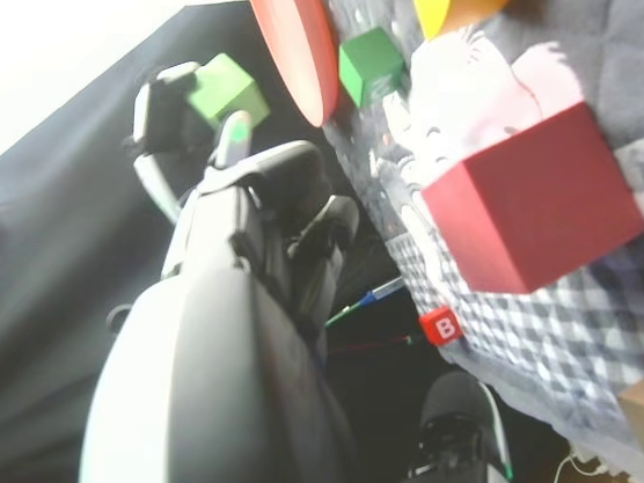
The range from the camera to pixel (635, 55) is 88 mm.
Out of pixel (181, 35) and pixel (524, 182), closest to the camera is pixel (524, 182).
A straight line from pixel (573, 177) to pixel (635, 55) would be 30 mm long.
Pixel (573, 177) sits 103 mm from the camera.
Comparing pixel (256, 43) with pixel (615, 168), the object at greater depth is pixel (256, 43).
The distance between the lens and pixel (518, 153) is 103 mm.
